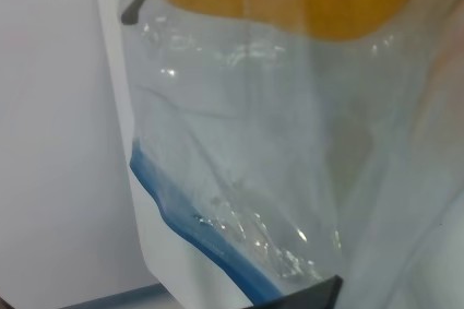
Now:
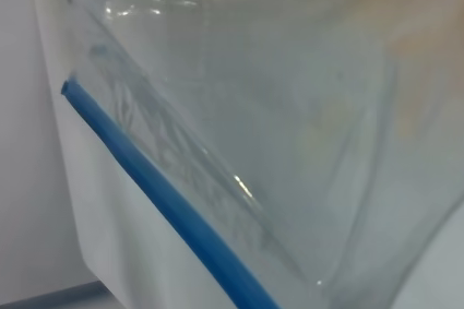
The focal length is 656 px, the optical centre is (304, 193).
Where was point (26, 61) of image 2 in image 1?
[89, 57]
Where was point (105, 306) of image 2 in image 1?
[159, 307]
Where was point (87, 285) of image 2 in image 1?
[147, 288]
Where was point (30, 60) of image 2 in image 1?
[92, 56]
